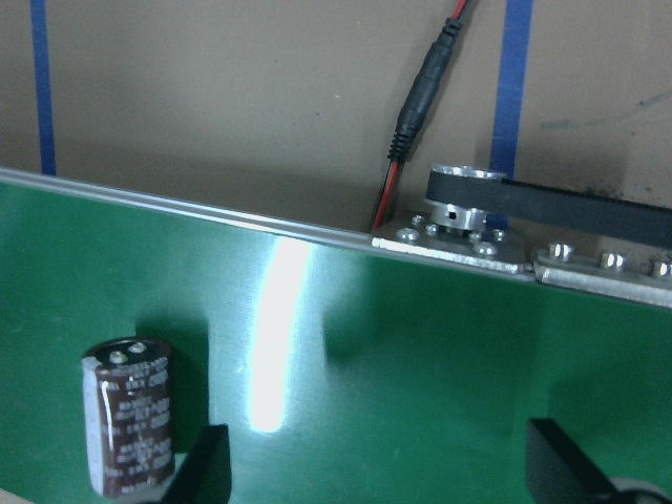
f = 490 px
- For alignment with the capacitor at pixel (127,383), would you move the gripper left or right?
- Left, that's it.
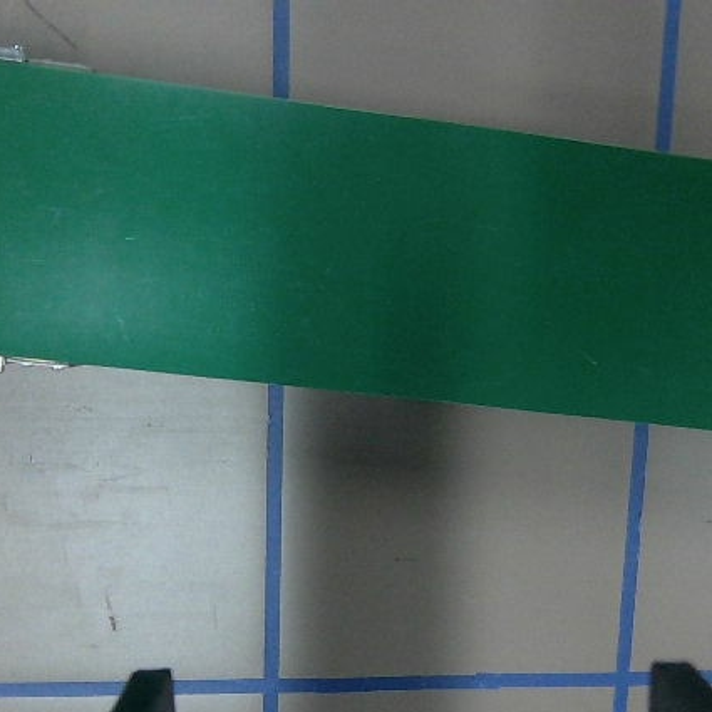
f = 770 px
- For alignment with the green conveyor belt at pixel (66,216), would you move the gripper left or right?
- Left, that's it.
